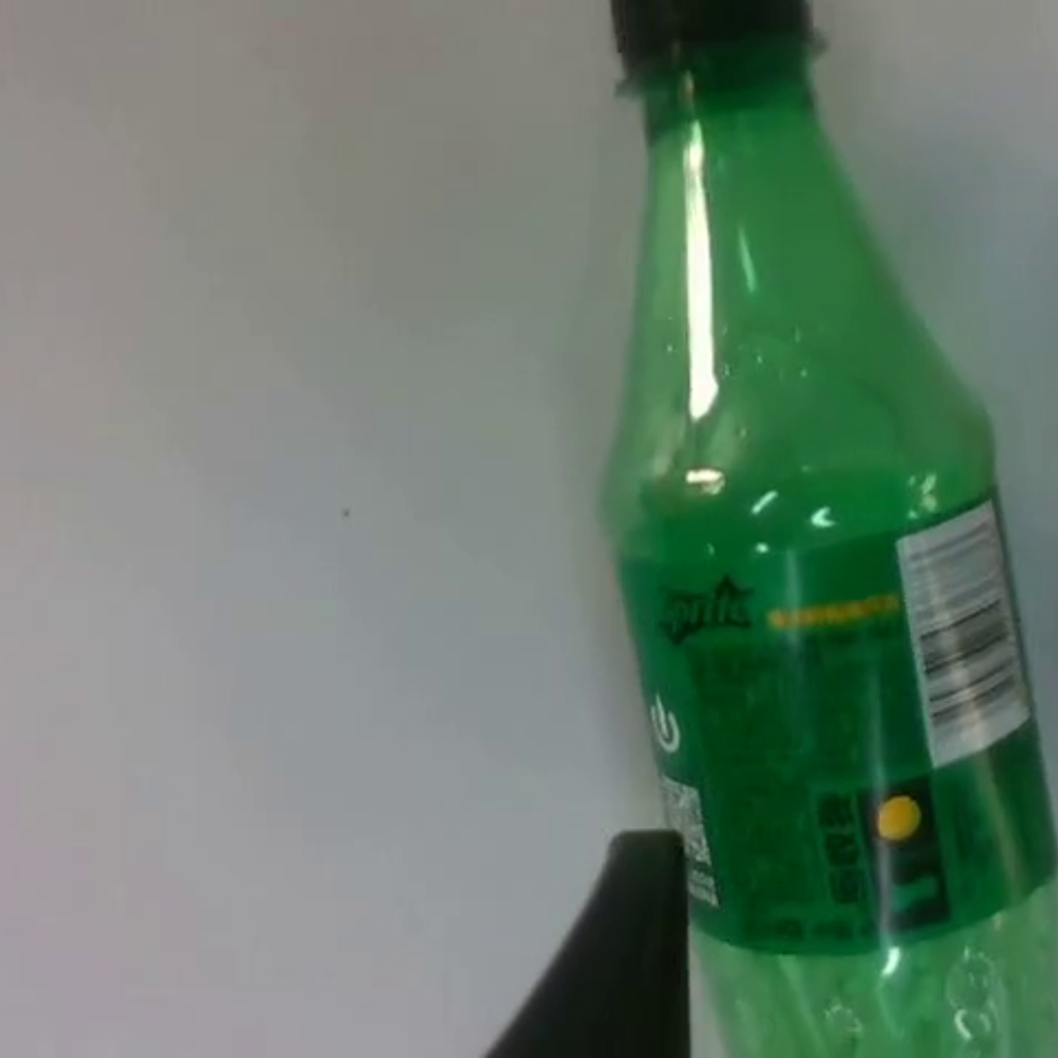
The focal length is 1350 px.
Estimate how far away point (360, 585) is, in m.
0.230
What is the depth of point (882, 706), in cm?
18.7
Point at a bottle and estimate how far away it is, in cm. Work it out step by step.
Pixel: (799, 494)
Edges: (619, 563), (997, 503)
Size in the image = √((997 - 619)² + (563 - 503)²) = 383 px
Physical size ≈ 5.7 cm
Depth = focal length × physical size / size in the image = 1350 × 5.7 / 383 = 20.1 cm
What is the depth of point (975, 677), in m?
0.192
